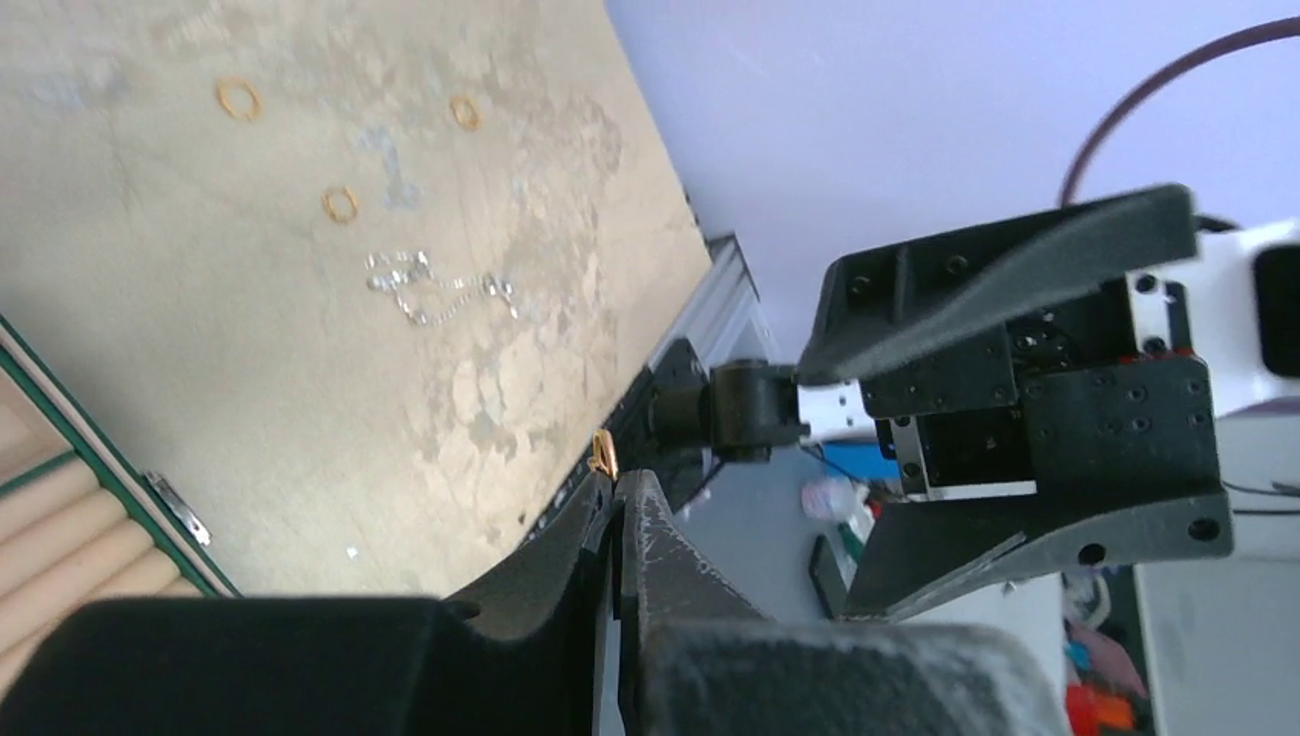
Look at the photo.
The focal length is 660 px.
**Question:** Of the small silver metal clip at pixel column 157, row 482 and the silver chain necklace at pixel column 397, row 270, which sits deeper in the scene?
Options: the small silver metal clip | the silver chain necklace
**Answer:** the silver chain necklace

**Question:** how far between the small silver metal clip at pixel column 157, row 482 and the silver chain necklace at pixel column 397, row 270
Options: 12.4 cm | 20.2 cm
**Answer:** 20.2 cm

